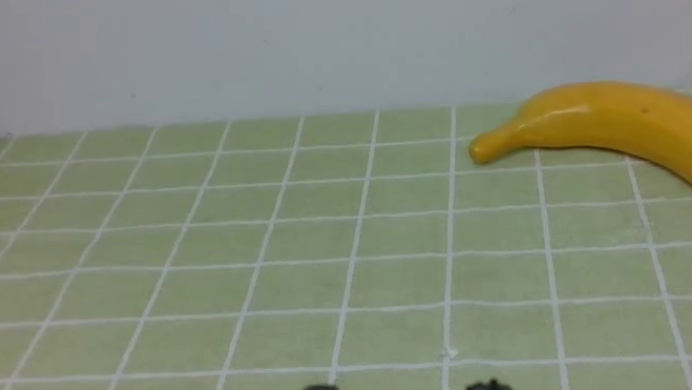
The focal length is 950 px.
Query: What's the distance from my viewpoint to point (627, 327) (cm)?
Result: 36.0 cm
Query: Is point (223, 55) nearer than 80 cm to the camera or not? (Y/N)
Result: Y
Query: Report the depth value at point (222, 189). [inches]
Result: 19.4 in
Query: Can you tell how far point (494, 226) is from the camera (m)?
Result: 0.432 m
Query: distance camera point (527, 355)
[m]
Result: 0.352 m
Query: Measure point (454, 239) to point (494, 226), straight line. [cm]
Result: 2.1 cm
